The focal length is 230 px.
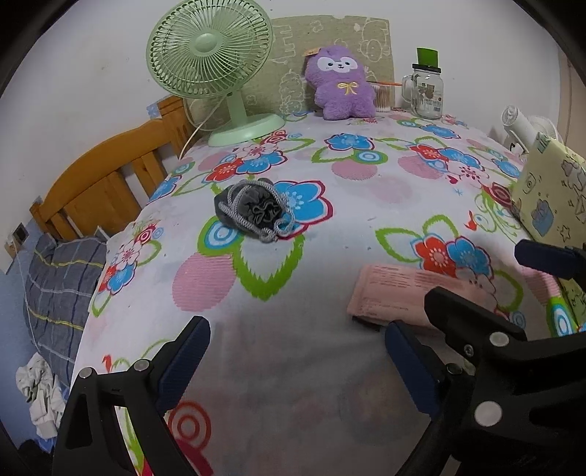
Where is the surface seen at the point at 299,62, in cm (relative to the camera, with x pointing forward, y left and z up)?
(40.7, -1.1, 47.9)

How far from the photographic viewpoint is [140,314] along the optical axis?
14.7cm

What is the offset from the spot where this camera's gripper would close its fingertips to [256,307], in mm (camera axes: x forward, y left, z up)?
(9, 24, 2)

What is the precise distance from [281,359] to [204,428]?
0.062 meters

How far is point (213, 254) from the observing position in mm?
180

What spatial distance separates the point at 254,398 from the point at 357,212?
0.161m

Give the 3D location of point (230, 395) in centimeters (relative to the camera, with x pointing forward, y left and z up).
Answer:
(10.2, 3.5, -7.6)

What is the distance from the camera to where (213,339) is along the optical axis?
0.127 meters

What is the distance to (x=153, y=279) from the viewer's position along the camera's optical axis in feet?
0.561

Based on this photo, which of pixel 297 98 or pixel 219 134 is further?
pixel 297 98

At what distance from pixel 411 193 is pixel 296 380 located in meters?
0.194

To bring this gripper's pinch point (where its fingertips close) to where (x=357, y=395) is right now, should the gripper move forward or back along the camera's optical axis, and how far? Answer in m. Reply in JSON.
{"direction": "back", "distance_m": 0.037}

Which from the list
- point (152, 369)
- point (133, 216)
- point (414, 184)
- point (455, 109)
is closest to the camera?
point (152, 369)

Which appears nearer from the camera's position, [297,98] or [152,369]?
[152,369]

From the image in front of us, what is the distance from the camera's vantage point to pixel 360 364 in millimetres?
105

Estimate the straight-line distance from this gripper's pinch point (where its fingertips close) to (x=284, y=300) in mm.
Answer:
13

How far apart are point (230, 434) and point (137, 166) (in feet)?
2.321

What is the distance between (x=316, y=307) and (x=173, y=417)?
0.114 metres

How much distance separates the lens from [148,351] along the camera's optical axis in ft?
0.408

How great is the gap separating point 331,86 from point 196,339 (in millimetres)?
490

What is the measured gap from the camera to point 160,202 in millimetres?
271

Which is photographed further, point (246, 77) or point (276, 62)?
point (276, 62)

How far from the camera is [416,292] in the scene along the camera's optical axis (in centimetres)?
11.6

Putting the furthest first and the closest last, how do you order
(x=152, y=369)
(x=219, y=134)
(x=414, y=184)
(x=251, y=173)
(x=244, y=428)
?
1. (x=219, y=134)
2. (x=251, y=173)
3. (x=414, y=184)
4. (x=244, y=428)
5. (x=152, y=369)

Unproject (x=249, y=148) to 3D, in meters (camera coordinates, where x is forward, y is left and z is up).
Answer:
(0.350, 0.078, 0.184)

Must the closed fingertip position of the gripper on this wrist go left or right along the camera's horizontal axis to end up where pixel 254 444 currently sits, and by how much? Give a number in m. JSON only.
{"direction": "left", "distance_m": 0.020}

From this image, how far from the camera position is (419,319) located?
10.5 centimetres
